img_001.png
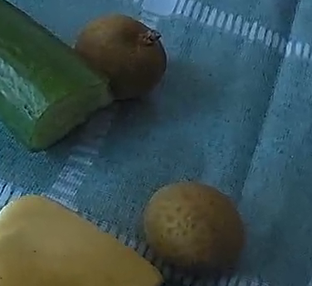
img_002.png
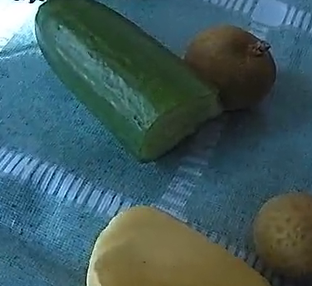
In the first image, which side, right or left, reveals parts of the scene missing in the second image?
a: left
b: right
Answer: b
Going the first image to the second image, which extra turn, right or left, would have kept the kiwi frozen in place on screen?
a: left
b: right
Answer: b
